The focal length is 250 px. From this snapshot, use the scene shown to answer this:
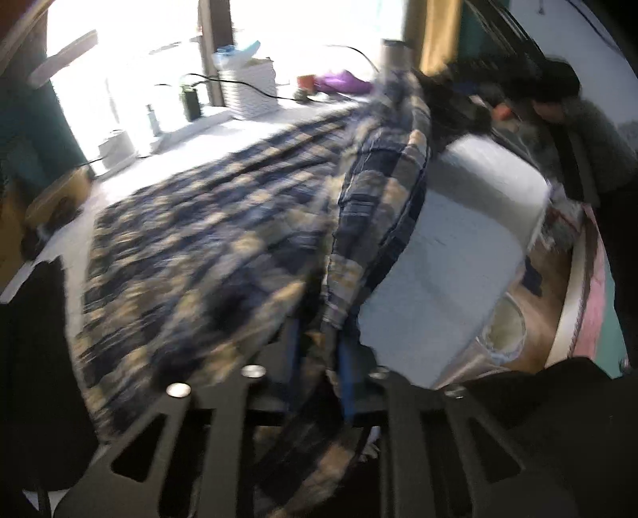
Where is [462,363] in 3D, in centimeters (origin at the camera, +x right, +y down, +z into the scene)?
(9.4, 6.6, 12.8)

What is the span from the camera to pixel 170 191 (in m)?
0.239

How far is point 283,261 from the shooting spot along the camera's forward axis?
161mm

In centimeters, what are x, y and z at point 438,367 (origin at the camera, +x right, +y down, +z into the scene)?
(7.5, 6.5, 12.7)

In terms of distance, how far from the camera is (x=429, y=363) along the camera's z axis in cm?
12.9

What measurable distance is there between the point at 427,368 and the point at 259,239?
14.5 centimetres

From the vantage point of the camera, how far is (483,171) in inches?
10.32

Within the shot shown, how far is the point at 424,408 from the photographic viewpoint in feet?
0.187

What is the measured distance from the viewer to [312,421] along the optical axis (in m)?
0.100

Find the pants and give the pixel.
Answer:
(379, 187)

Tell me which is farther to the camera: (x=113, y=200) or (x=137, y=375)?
(x=113, y=200)

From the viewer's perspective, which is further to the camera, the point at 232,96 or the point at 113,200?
the point at 232,96

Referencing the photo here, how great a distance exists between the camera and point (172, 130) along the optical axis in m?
0.363

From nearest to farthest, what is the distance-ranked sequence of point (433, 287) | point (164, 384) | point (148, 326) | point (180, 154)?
1. point (164, 384)
2. point (148, 326)
3. point (433, 287)
4. point (180, 154)

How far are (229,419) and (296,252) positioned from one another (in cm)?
12.3

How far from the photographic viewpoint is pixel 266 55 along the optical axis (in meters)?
0.333

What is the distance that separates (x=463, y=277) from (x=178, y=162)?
1.293 feet

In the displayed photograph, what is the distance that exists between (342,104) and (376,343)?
1.579 feet
